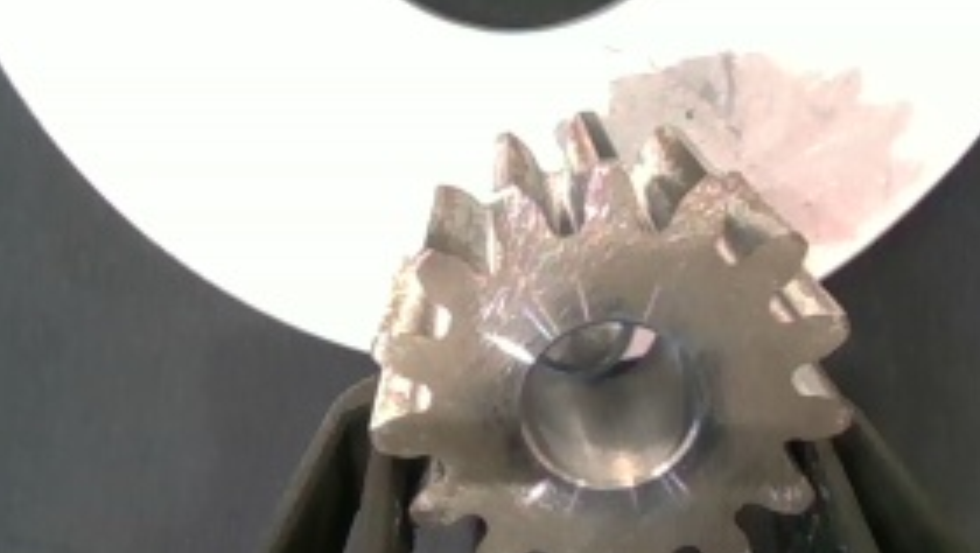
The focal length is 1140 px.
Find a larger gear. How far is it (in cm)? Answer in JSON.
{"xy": [614, 323], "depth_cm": 9.9}
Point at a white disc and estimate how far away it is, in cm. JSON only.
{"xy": [264, 99], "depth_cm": 14.1}
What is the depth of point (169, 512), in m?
0.171
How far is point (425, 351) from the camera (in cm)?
9.9
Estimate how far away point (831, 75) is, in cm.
13.9
